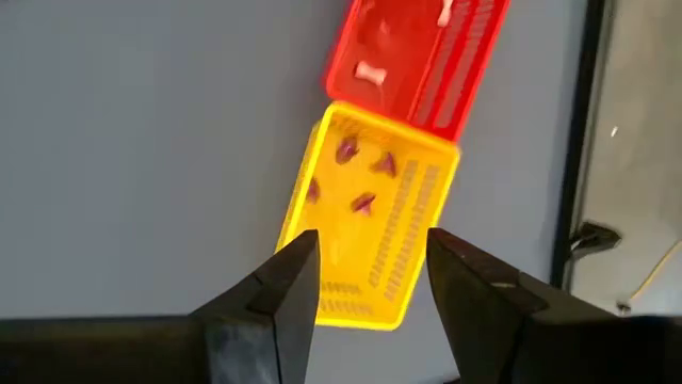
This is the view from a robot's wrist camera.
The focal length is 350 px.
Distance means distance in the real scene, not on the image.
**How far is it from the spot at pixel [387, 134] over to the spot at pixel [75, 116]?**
approx. 20.9 centimetres

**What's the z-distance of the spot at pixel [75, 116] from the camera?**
approx. 22.0 centimetres

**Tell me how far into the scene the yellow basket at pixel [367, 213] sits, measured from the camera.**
approx. 30.8 centimetres

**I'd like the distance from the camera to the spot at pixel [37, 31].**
approx. 20.6 centimetres

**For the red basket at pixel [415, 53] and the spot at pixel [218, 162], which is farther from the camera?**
the red basket at pixel [415, 53]

